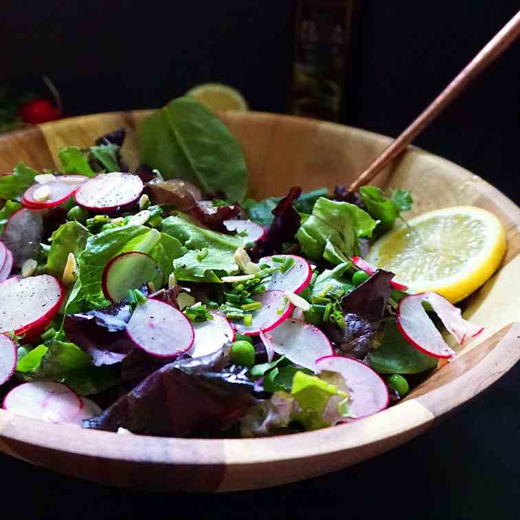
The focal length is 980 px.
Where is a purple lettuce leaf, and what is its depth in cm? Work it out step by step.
Position in the image: (182, 399)
Opposite edges: (83, 423), (252, 383)
Apparent span = √((252 - 83)² + (423 - 383)²) = 174 px
Physical span ≈ 6.2 cm
Distance from the camera = focal length · physical span / apparent span = 980 · 6.2 / 174 = 34.9 cm
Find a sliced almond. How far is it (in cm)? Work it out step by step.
Position in the image: (237, 278)
Opposite edges: (221, 280), (254, 276)
Apparent span = √((254 - 221)² + (280 - 276)²) = 33 px
Physical span ≈ 1.3 cm
Distance from the camera = focal length · physical span / apparent span = 980 · 1.3 / 33 = 38.6 cm
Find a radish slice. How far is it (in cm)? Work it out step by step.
Position in the image: (426, 327)
Opposite edges: (397, 309), (474, 336)
Apparent span = √((474 - 397)² + (336 - 309)²) = 82 px
Physical span ≈ 3.4 cm
Distance from the camera = focal length · physical span / apparent span = 980 · 3.4 / 82 = 40.6 cm
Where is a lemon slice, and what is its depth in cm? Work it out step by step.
Position in the image: (443, 251)
Opposite edges: (368, 261), (505, 243)
Apparent span = √((505 - 368)² + (261 - 243)²) = 138 px
Physical span ≈ 6.4 cm
Distance from the camera = focal length · physical span / apparent span = 980 · 6.4 / 138 = 45.4 cm
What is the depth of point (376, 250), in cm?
46.9
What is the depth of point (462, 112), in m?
0.587
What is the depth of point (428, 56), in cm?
58.6
